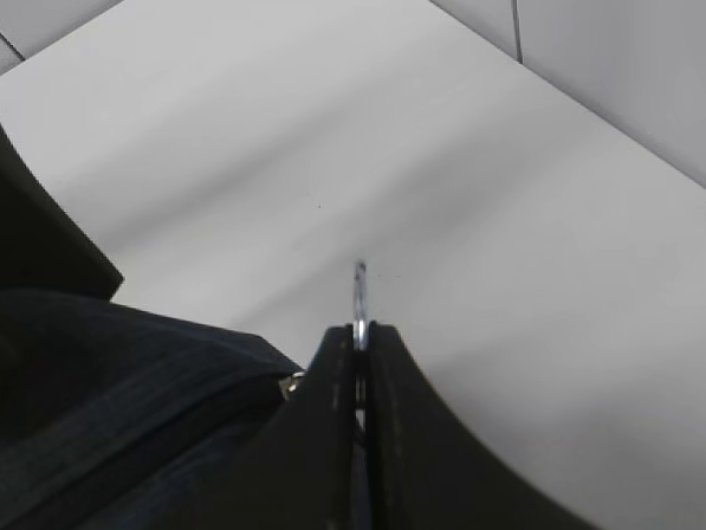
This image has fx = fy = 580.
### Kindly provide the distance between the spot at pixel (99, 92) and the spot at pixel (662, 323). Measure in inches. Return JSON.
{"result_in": 19.4}

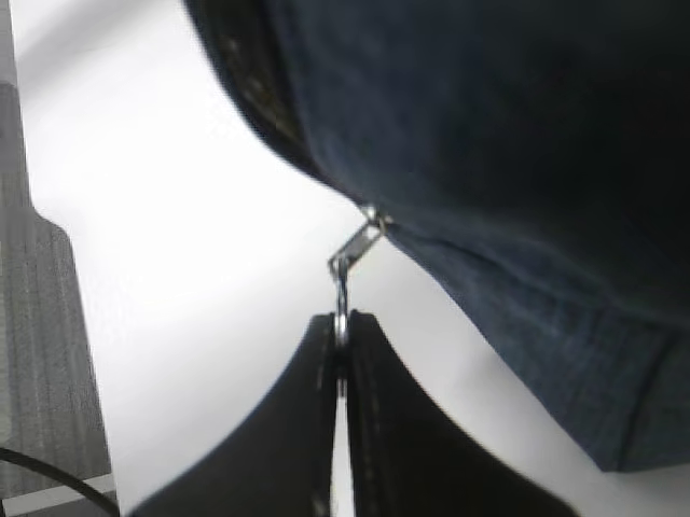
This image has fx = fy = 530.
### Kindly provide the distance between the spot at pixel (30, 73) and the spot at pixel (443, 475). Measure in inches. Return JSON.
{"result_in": 18.5}

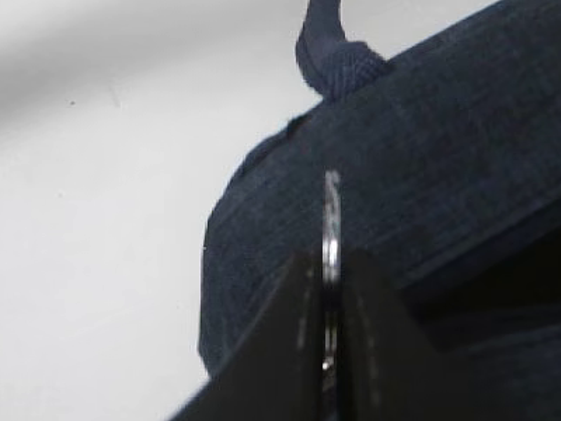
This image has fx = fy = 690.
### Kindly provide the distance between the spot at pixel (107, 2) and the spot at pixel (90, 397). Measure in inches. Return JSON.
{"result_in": 12.2}

